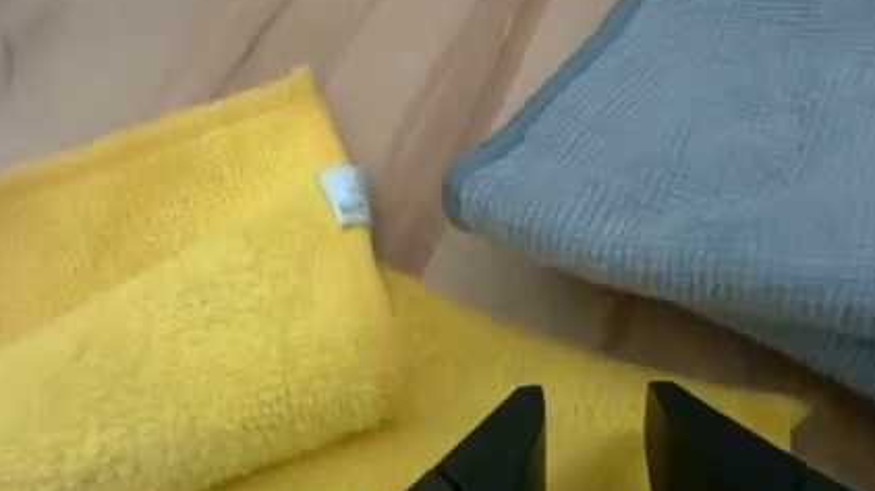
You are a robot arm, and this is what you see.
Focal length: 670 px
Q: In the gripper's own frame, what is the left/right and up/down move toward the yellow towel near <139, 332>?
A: Left: 8.0 cm; up: 0.8 cm.
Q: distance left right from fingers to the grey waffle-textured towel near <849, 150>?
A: Right: 4.8 cm.
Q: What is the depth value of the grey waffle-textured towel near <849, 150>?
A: 12.2 cm.
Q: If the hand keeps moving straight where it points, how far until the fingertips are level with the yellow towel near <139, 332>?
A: 1.3 cm.
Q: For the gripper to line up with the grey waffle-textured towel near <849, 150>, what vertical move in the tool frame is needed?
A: Up: 3.8 cm.
